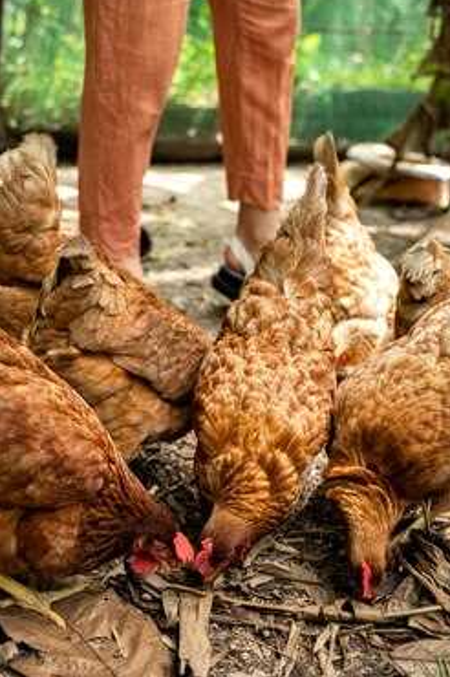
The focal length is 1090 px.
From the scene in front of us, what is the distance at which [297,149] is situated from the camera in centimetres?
775

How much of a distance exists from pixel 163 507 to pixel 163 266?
8.47 ft

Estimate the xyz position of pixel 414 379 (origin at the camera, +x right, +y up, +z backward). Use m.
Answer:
(0.53, -0.11, -3.05)

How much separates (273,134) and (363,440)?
59.9 inches

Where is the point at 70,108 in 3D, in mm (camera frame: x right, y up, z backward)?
(-1013, 1504, -7152)

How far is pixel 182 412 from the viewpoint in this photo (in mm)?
3186

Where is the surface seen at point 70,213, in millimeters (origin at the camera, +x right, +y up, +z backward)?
(-844, 684, -5956)

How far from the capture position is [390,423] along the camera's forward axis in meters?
2.95

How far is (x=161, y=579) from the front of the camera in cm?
276

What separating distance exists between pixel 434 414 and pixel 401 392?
0.12m

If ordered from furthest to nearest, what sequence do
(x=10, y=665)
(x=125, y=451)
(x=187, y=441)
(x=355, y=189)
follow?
(x=355, y=189) → (x=187, y=441) → (x=125, y=451) → (x=10, y=665)

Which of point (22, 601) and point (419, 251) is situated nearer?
point (22, 601)

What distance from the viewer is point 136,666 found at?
7.89 ft

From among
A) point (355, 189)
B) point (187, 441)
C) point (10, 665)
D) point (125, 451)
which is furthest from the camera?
point (355, 189)

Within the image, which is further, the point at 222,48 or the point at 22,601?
the point at 222,48

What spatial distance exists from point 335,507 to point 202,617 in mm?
635

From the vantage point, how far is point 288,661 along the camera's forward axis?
8.20ft

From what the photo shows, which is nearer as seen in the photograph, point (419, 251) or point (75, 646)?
point (75, 646)

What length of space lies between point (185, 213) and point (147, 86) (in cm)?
271

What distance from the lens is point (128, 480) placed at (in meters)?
2.68

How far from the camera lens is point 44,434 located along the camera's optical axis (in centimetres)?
251

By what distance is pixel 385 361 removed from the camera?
10.4 feet

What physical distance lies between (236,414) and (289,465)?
20cm
